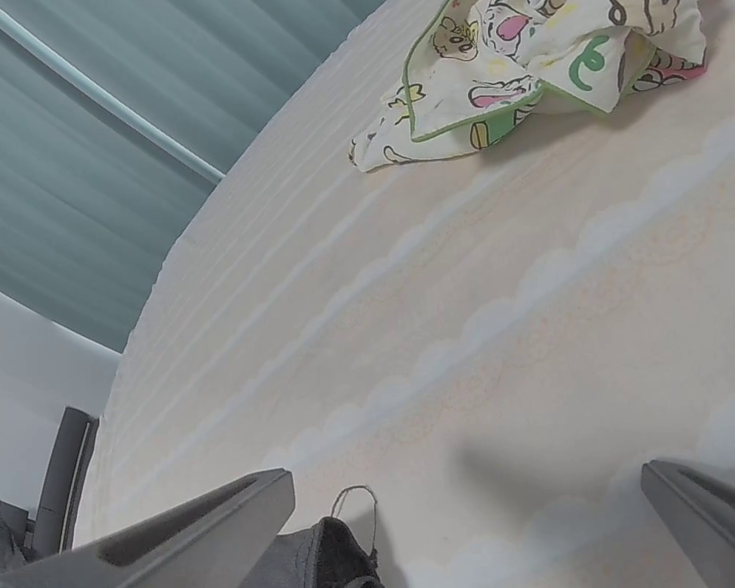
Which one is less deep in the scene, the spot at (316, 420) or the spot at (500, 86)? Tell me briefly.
That's the spot at (500, 86).
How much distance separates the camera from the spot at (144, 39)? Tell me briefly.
Its depth is about 1185mm.
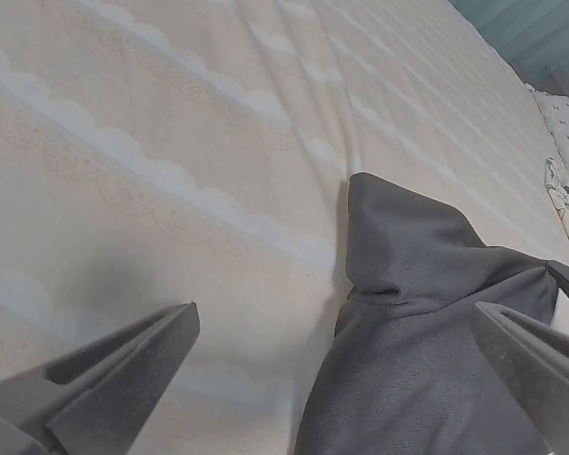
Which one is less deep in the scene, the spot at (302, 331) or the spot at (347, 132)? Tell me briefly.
That's the spot at (302, 331).
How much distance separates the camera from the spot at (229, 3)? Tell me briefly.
Its depth is about 192mm.
